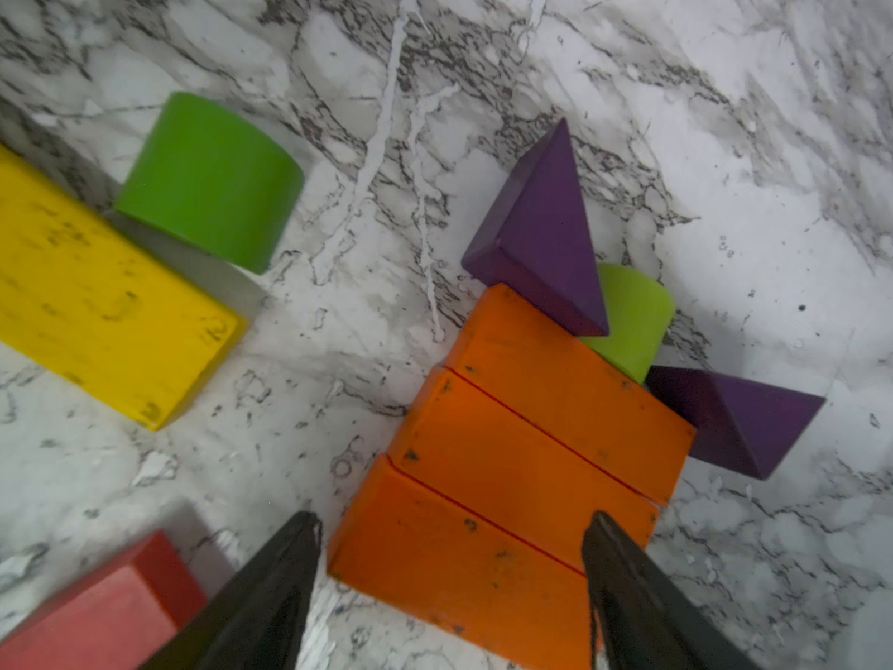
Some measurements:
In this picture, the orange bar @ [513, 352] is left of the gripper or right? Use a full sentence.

Relative to the end effector, the orange bar @ [513, 352] falls on the right.

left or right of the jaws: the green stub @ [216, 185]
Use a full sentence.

In the photo, the green stub @ [216, 185] is found to the left of the gripper.

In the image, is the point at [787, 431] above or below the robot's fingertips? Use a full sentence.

The point at [787, 431] appears above the robot's fingertips in the image.

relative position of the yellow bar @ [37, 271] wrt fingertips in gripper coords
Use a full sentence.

In the end effector's own frame, reaching the yellow bar @ [37, 271] takes a move of 3.5 inches to the left, 2.4 inches up and 0.5 inches forward.

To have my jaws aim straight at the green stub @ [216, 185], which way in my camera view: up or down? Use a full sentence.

For pointing at the green stub @ [216, 185], the required shift in the wrist image is up.

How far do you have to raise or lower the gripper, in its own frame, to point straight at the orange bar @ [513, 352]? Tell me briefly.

Move the gripper 1.2 inches up.

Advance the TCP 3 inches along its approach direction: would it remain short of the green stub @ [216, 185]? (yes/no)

No

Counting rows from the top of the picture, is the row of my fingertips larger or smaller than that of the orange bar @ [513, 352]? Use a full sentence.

The row number is larger for the fingertips.

